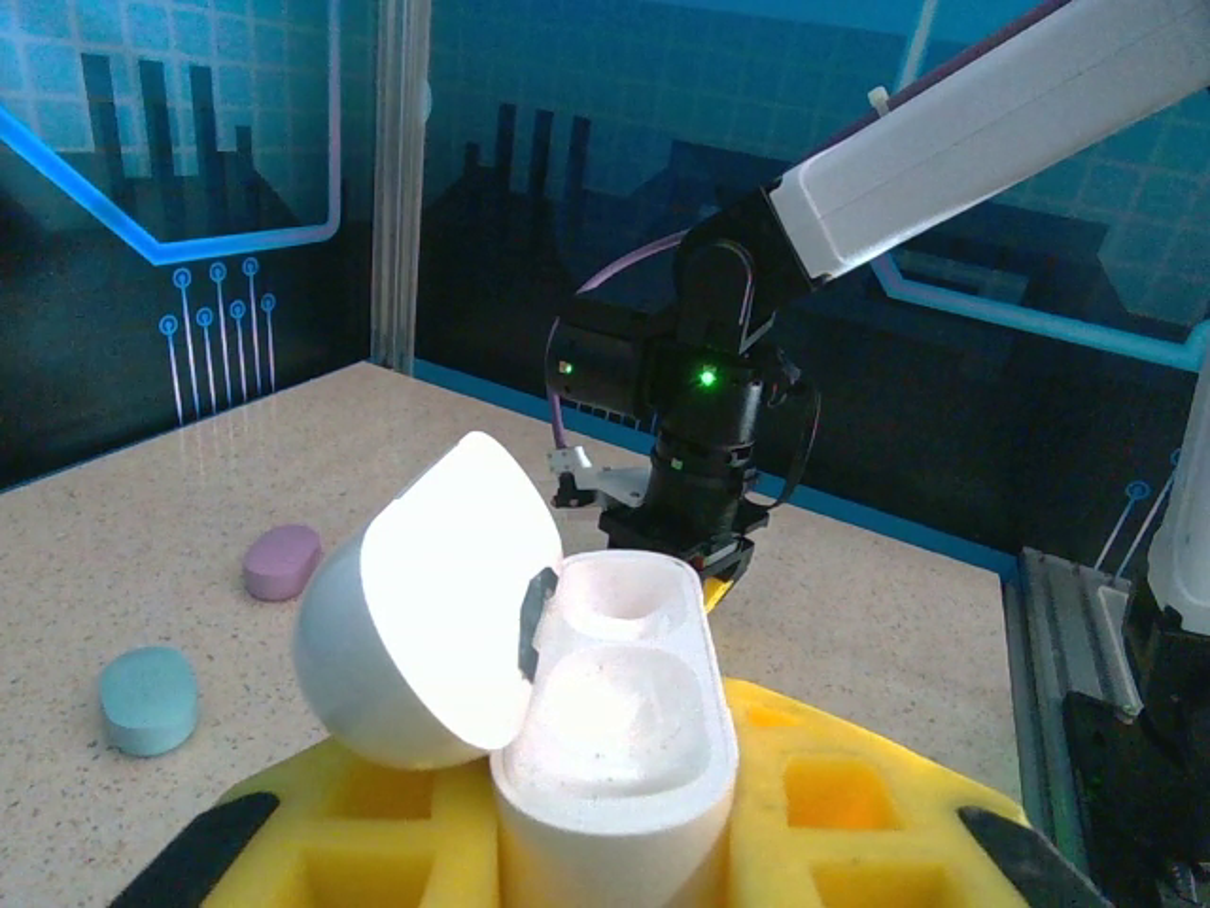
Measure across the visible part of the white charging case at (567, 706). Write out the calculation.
True size ≈ 3.9 cm
Opposite edges: (375, 518), (722, 858)
Apparent size = √((722 - 375)² + (858 - 518)²) = 486 px
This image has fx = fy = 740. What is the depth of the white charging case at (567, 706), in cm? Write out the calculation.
Distance from the camera = focal length · true size / apparent size = 740 · 3.9 / 486 = 5.9 cm
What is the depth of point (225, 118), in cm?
63.2
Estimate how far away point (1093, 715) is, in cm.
48.4
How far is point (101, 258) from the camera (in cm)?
57.3
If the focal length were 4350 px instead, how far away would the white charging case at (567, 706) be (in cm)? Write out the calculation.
Distance from the camera = focal length · true size / apparent size = 4350 · 3.9 / 486 = 34.9 cm
